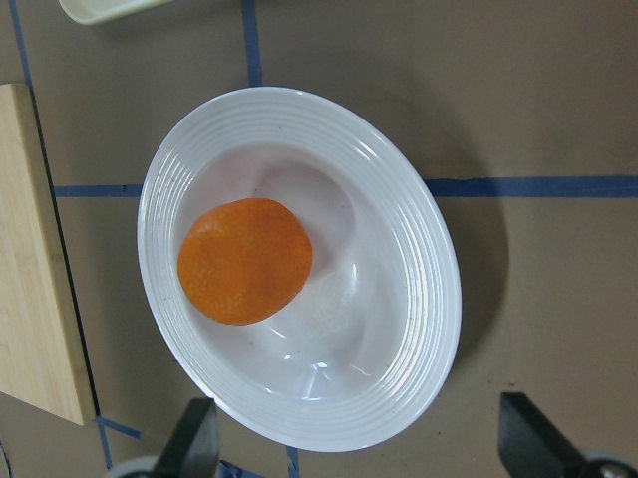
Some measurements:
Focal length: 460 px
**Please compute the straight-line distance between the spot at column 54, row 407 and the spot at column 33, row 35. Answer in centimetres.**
36.7

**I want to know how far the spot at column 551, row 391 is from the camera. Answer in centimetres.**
24.3

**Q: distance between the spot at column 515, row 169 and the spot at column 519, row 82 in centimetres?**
4.1

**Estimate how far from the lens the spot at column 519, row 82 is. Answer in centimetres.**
21.6

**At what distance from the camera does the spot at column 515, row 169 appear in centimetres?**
22.6

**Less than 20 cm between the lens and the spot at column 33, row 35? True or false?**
false

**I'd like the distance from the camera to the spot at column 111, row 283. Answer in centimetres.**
40.8

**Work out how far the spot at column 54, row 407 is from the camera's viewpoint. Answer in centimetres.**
48.5

